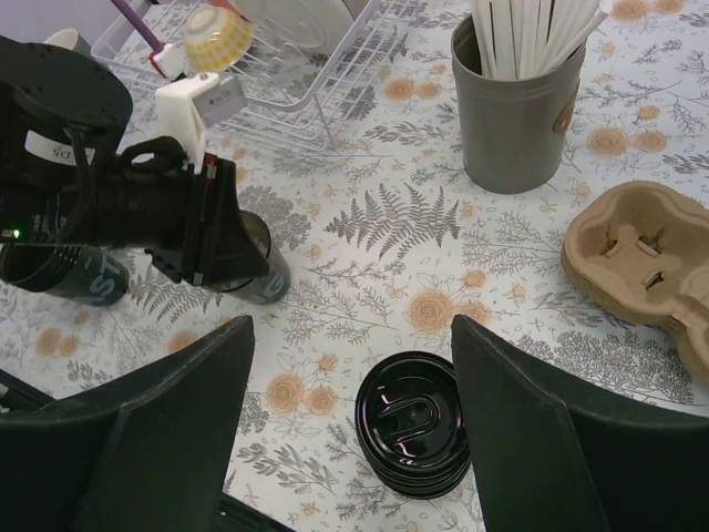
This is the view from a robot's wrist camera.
**For this photo, is point (548, 33) or point (304, 397) closer to the camera?
a: point (304, 397)
b: point (548, 33)**
b

**the depth at point (577, 389)?
a: 75.9 cm
b: 17.4 cm
c: 8.4 cm
d: 36.4 cm**
c

**camera to point (93, 273) distance pls
a: 94.4 cm
b: 51.2 cm**
b

**I'd like to know which is nearer the camera: point (299, 171) or point (362, 282).
a: point (362, 282)
b: point (299, 171)**
a

**Tell me the distance between the camera and point (412, 191).
a: 50.7 cm
b: 94.4 cm**
a

